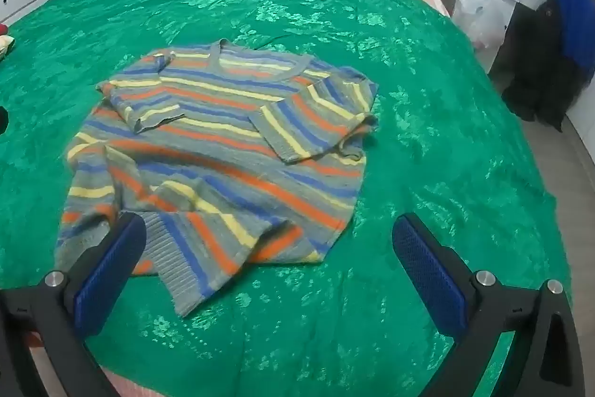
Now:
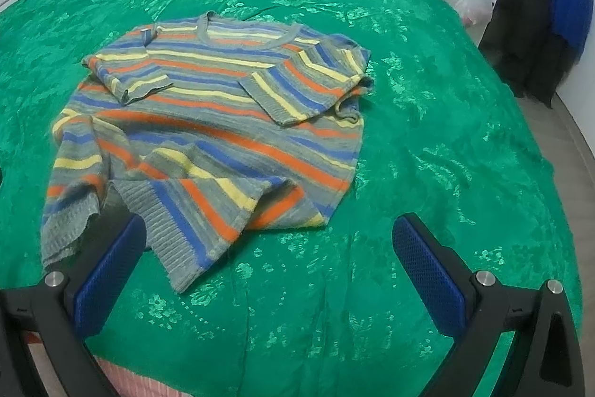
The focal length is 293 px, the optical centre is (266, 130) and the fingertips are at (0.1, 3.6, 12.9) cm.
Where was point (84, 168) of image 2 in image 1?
[97, 197]
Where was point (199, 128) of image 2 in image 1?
[208, 162]
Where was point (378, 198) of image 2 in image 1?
[374, 236]
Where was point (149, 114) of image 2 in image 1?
[160, 146]
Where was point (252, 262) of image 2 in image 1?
[251, 292]
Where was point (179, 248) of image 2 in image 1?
[183, 276]
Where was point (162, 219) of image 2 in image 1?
[169, 248]
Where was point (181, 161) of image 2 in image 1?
[188, 195]
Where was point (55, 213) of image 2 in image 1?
[70, 238]
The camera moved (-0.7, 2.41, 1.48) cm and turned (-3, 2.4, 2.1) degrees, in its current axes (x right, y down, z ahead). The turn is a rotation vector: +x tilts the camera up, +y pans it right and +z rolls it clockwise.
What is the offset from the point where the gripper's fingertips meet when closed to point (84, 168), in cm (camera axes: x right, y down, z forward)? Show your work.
Same point in image 1: (97, 197)
Lens distortion: too large to triangulate
Estimated depth ≈ 22.0 cm
Right of the camera ≈ -16.1 cm
Down from the camera ≈ 3.3 cm
From the fingertips = (right, down, depth) − fingertips = (-16.1, 3.3, 22.0) − (0.1, 3.6, 12.9) = (-16.2, -0.3, 9.1) cm
Would the fingertips close on that exact spot? no
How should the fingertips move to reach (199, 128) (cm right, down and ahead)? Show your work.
Same point in image 1: (208, 162)
Lens distortion: too large to triangulate
Estimated depth ≈ 29.7 cm
Right of the camera = (x − centre x) × depth / focal length = (199 − 266) × 29.7 / 293 = -6.8 cm
Down from the camera = (y − centre y) × depth / focal length = (128 − 130) × 29.7 / 293 = -0.2 cm
From the fingertips = (right, down, depth) − fingertips = (-6.8, -0.2, 29.7) − (0.1, 3.6, 12.9) = (-6.9, -3.8, 16.8) cm
Would the fingertips close on that exact spot? no
